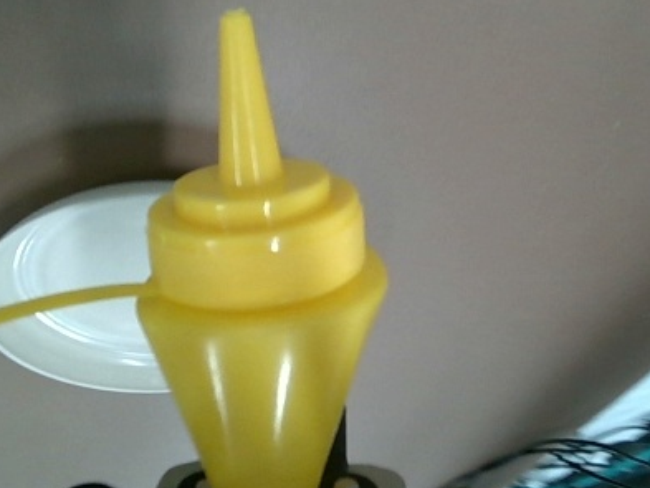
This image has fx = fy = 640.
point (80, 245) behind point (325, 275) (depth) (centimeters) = 23.8
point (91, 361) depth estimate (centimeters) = 41.8
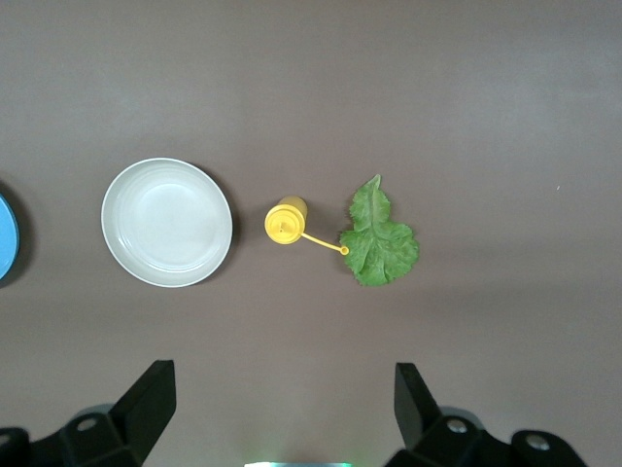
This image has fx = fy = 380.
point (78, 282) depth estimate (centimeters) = 61.0
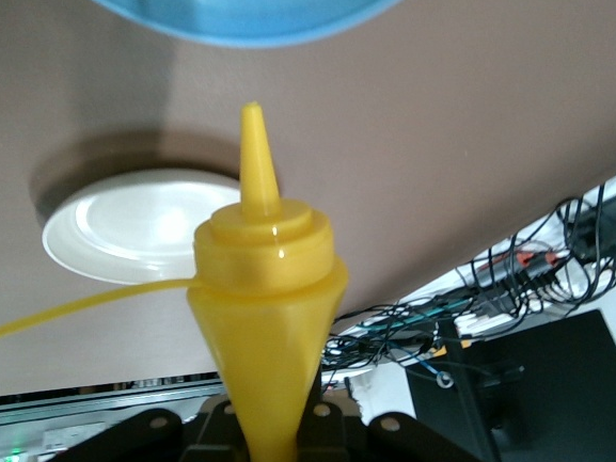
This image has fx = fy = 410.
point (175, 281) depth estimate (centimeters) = 49.8
